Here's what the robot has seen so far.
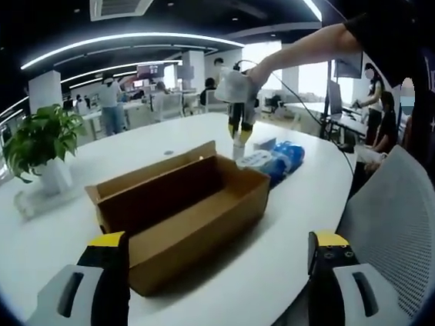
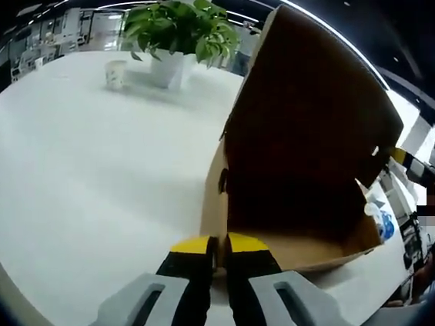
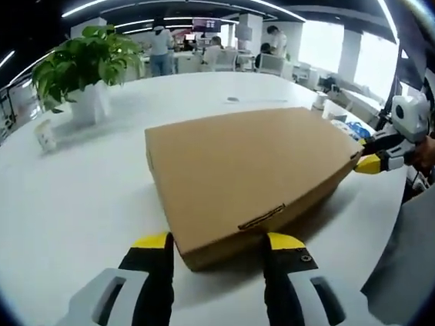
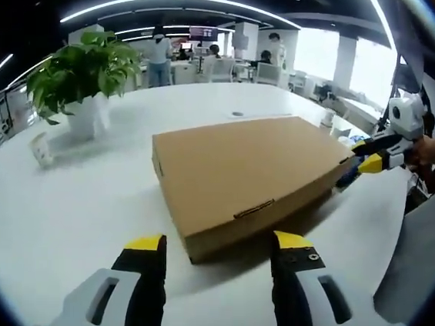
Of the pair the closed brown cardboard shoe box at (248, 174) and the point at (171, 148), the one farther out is the point at (171, 148).
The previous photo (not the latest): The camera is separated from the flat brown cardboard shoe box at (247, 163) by 14 cm.
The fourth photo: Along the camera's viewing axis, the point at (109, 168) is 28 cm out.
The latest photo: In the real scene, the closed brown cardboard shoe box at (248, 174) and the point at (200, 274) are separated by 13 cm, point to point.
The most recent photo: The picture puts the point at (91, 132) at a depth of 37 cm.
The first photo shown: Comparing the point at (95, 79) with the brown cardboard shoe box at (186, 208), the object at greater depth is the point at (95, 79).
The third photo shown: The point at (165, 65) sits 232 cm from the camera.
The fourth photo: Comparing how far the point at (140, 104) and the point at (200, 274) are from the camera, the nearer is the point at (200, 274).
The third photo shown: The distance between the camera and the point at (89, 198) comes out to 20 cm.
